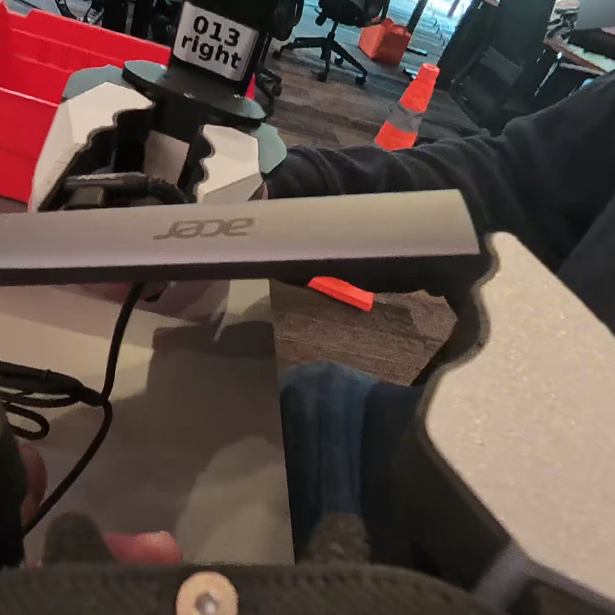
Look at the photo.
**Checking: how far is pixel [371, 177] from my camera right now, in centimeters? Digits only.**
36.8

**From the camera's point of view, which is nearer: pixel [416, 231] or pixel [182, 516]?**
pixel [416, 231]

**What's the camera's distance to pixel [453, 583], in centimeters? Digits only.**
7.5

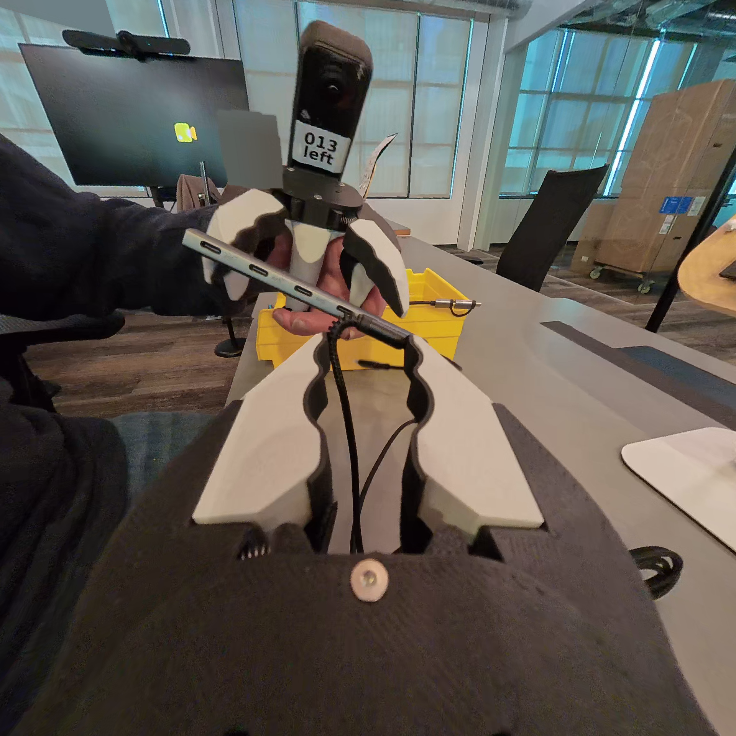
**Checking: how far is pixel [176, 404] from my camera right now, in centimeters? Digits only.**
152.0

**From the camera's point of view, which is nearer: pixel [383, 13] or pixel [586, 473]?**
pixel [586, 473]

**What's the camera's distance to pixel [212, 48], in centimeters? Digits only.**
349.3

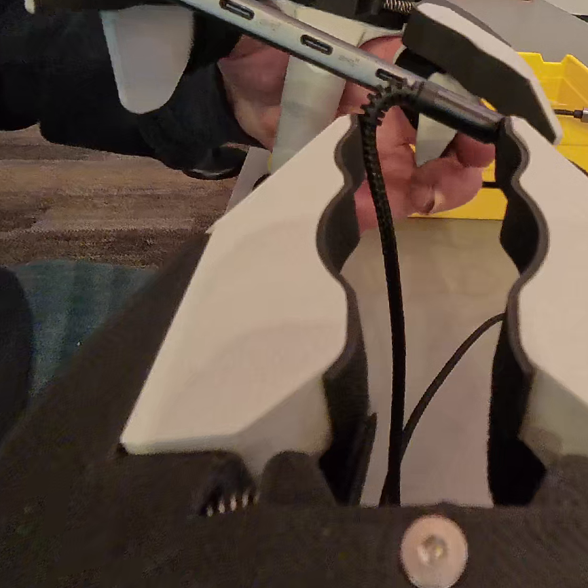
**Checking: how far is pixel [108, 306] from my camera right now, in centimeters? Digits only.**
41.9

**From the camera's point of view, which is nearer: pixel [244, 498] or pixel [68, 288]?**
pixel [244, 498]

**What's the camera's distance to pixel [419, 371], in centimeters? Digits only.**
32.2

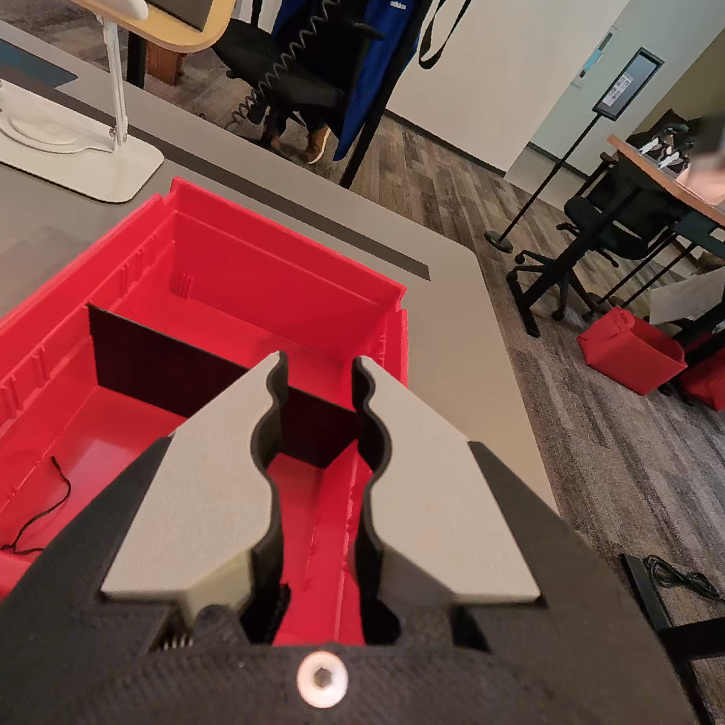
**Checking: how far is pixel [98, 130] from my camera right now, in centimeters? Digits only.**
51.1

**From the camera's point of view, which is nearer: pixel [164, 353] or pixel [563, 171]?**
pixel [164, 353]

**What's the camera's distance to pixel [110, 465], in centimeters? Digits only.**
24.6

